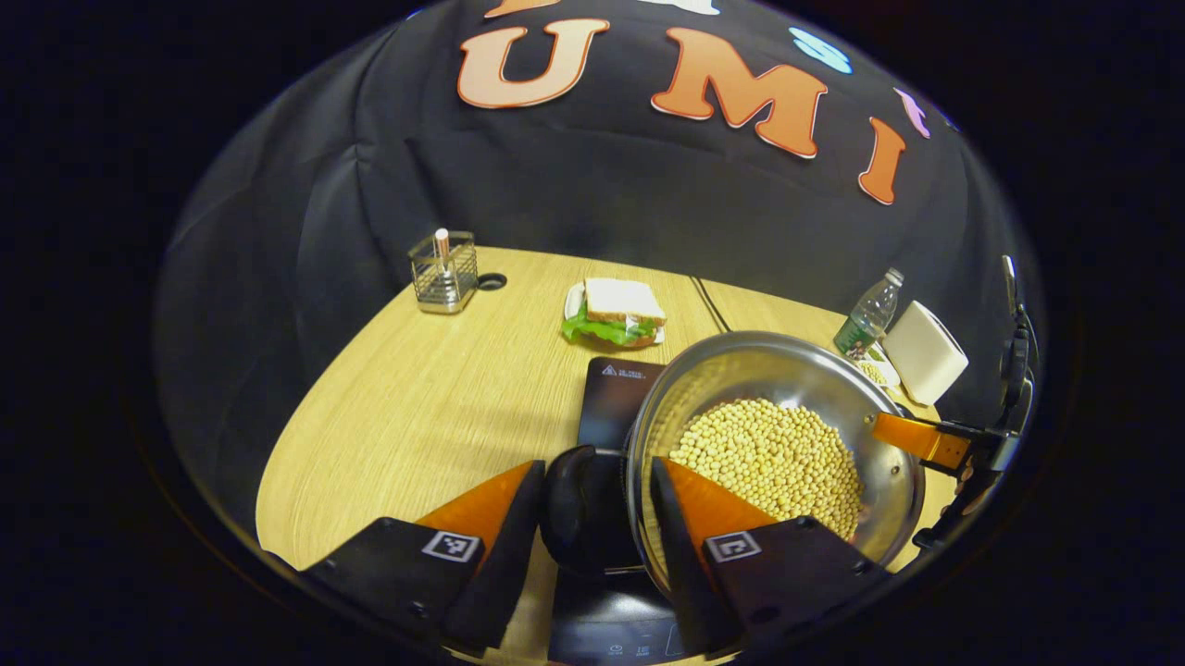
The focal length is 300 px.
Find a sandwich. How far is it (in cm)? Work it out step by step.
Pixel: (623, 317)
Edges: (580, 307), (665, 318)
Size in pixels = √((665 - 580)² + (318 - 307)²) = 86 px
Actual size ≈ 11.6 cm
Depth = focal length × actual size / size in pixels = 300 × 11.6 / 86 = 40.5 cm
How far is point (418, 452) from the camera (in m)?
0.225
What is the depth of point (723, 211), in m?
0.504
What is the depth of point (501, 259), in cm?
57.4
